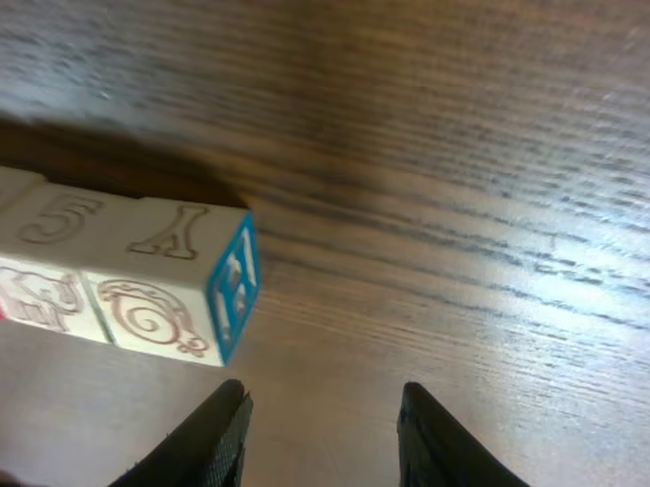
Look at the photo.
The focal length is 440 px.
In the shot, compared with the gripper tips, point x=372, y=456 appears lower.
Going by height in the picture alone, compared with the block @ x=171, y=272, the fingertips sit lower.
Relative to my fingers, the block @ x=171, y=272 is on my left.
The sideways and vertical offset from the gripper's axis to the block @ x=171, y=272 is 3.3 cm left and 2.4 cm up.
